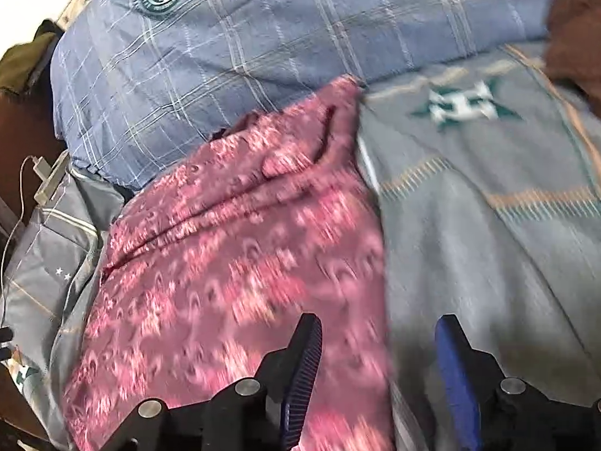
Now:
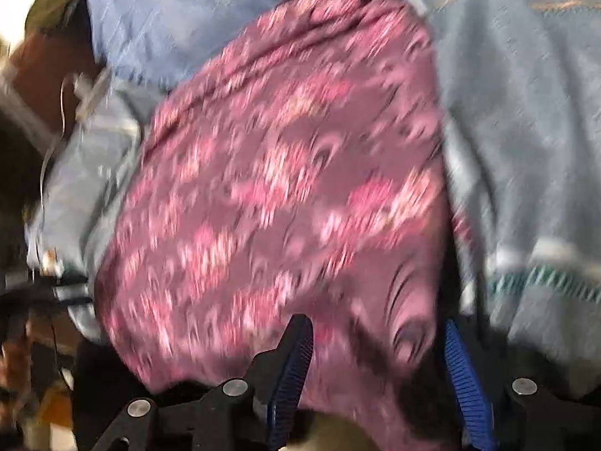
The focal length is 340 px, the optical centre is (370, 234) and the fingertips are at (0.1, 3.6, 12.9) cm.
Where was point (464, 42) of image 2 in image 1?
[417, 255]
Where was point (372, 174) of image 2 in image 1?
[327, 401]
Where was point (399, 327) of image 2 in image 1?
out of view
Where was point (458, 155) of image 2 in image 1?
[405, 418]
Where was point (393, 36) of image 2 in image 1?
[344, 227]
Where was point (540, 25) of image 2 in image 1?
[497, 237]
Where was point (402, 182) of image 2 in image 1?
[356, 427]
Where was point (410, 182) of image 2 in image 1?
[363, 430]
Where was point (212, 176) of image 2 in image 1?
[175, 348]
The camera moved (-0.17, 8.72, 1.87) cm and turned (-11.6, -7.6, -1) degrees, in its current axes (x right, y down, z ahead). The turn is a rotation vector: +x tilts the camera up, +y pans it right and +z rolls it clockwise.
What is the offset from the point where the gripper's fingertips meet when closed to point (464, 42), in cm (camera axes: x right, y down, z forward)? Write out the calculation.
In image 1: (417, 255)
Lens distortion: too large to triangulate
Depth by eye ≈ 16.3 cm
Right of the camera ≈ 5.3 cm
Down from the camera ≈ -10.7 cm
From the fingertips = (right, down, depth) - fingertips = (5.3, -10.7, 16.3) - (0.1, 3.6, 12.9) = (5.2, -14.3, 3.4) cm
Between the fingers? no
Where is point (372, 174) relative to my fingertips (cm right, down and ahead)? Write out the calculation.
In image 1: (327, 401)
Lens distortion: too large to triangulate
Depth by eye ≈ 16.4 cm
Right of the camera = (x - centre x) × depth / focal length = (372 - 370) × 16.4 / 340 = 0.1 cm
Down from the camera = (y - centre y) × depth / focal length = (174 - 234) × 16.4 / 340 = -2.9 cm
From the fingertips = (right, down, depth) - fingertips = (0.1, -2.9, 16.4) - (0.1, 3.6, 12.9) = (0.0, -6.5, 3.5) cm
Between the fingers? no
